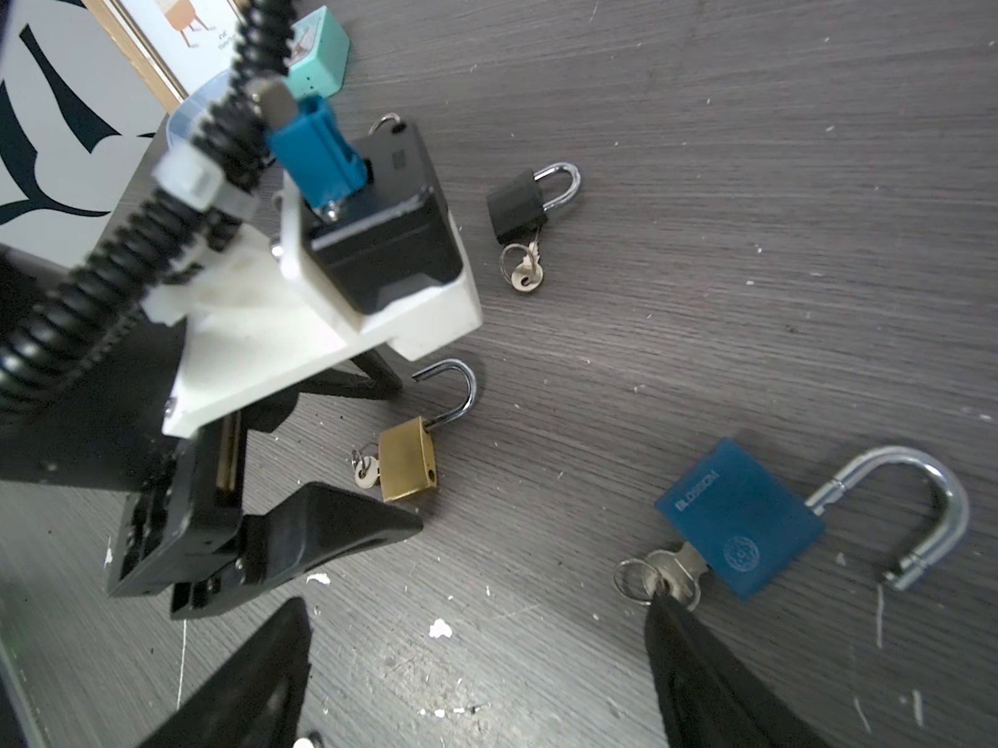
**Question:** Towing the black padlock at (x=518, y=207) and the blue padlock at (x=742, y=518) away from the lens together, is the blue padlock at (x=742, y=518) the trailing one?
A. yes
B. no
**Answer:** A.

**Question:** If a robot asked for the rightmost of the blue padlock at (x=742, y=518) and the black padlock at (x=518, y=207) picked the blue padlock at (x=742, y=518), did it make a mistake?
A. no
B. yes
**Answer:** A.

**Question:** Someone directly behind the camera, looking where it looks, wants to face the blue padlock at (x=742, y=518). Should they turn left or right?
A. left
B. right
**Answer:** B.

